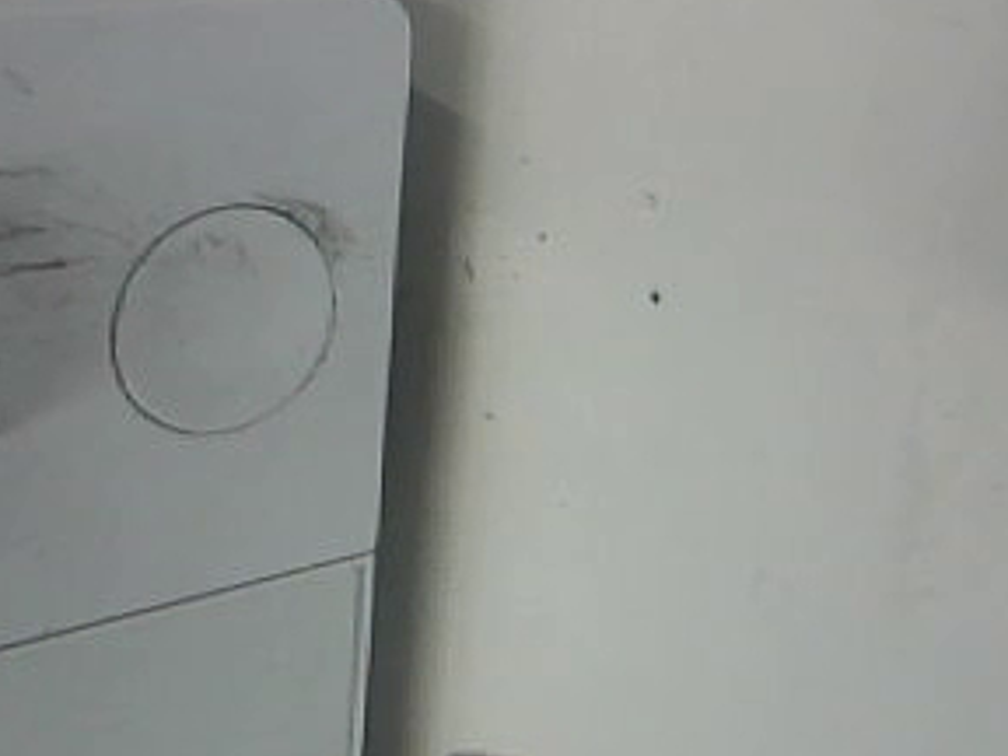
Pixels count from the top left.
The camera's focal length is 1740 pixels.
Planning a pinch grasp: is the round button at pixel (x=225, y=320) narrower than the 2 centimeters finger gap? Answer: no
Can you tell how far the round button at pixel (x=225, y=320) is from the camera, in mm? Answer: Somewhere near 251 millimeters.
